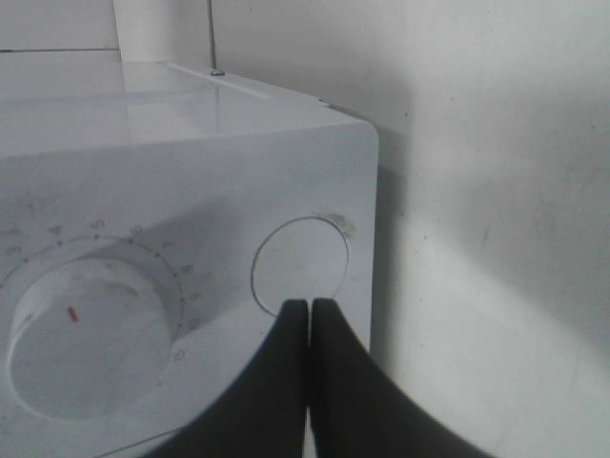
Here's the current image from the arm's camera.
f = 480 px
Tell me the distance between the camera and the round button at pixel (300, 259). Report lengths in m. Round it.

0.16 m.

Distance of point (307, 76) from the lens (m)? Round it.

0.24 m.

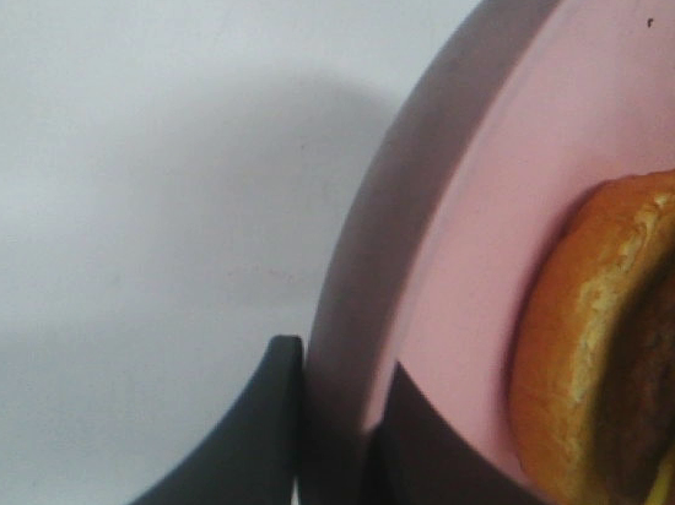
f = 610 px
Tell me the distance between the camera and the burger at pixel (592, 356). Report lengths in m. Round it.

0.14 m.

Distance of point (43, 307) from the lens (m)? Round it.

0.21 m.

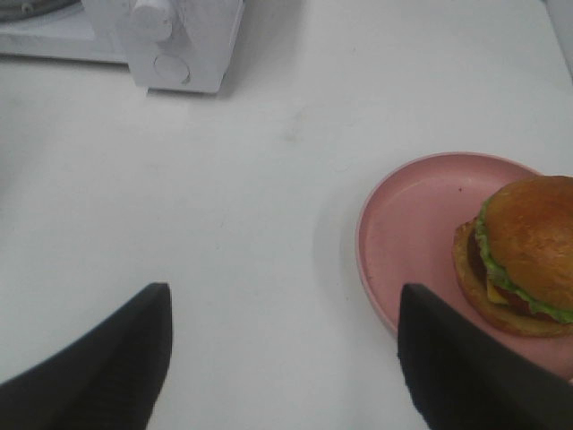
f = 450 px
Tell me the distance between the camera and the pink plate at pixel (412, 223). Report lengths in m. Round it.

0.40 m.

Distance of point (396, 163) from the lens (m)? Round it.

0.45 m.

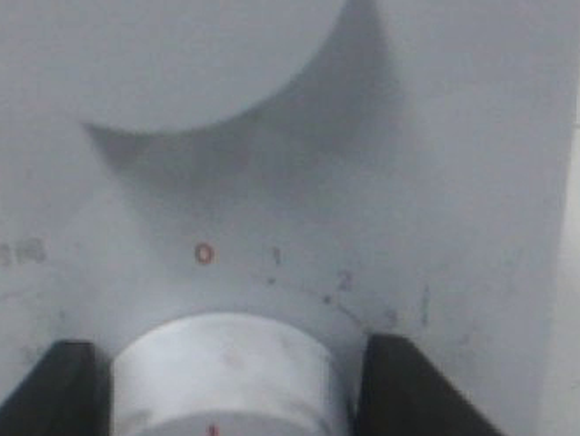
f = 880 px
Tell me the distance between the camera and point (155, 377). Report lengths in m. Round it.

0.11 m.

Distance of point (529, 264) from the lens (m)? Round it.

0.12 m.

